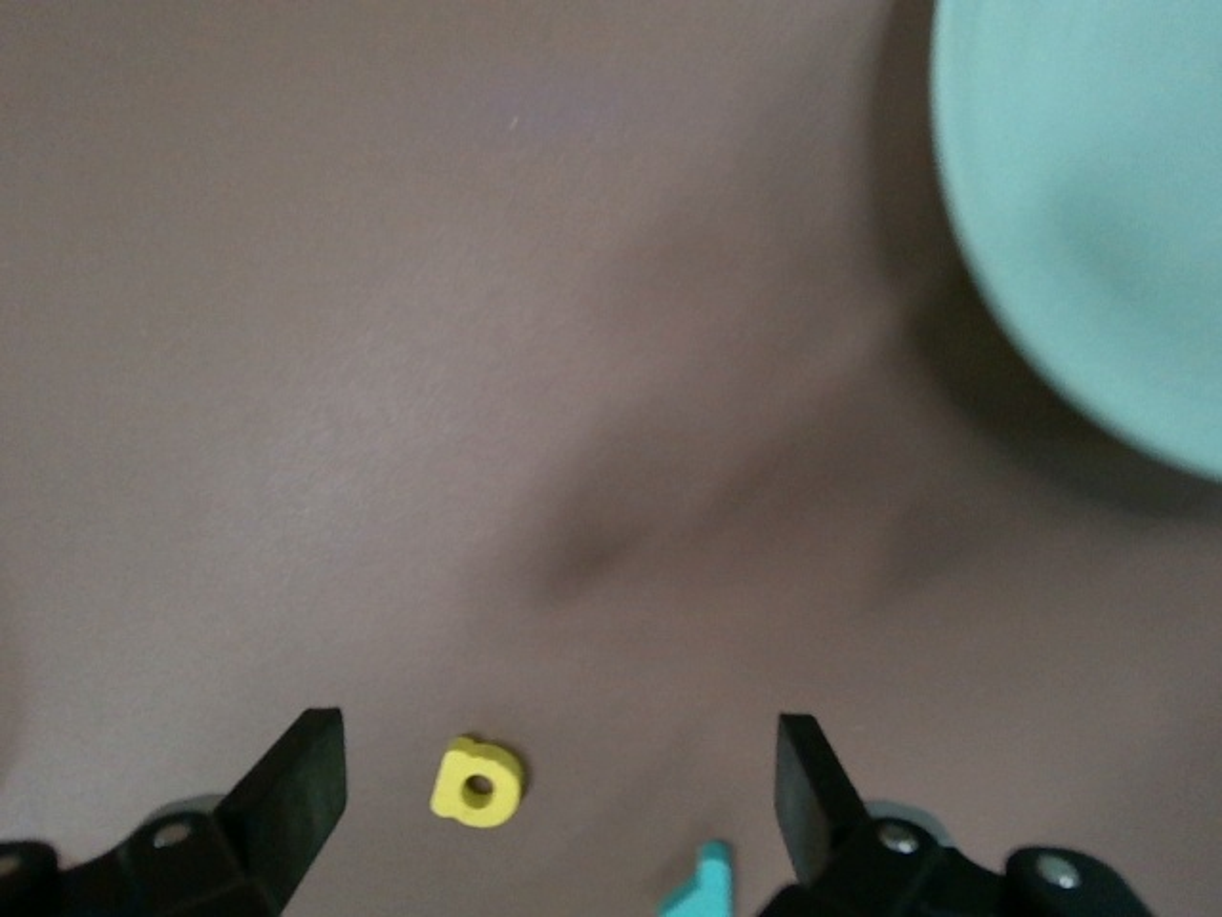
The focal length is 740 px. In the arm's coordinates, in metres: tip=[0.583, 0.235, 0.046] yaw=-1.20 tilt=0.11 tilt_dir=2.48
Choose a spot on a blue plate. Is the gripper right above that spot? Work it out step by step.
Blue plate: at (1075, 109)
Spot straight below the gripper: (594, 634)
Offset right in the image ≈ 0.117 m
Offset up in the image ≈ 0.139 m
Image right, in the arm's axes = (cos(yaw), sin(yaw)) = (cos(-1.20), sin(-1.20)) = (0.362, -0.932)
Image up, in the arm's axes = (-sin(yaw), cos(yaw)) = (0.932, 0.362)
Move = offset right × image right + offset up × image up = 0.117 × (0.362, -0.932) + 0.139 × (0.932, 0.362) = (0.172, -0.059) m
New position = tip + move = (0.583, 0.235) + (0.172, -0.059) = (0.755, 0.176) m
Distance to move = √(0.172² + (-0.059)²) = 0.182 m
Lined up (within 0.02 m)? 0.182 ≥ 0.02, so no
